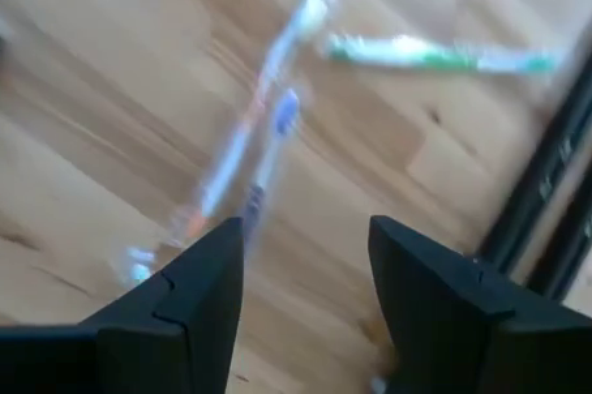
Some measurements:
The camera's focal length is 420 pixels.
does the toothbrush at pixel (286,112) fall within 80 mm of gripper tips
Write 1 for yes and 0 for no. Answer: 0
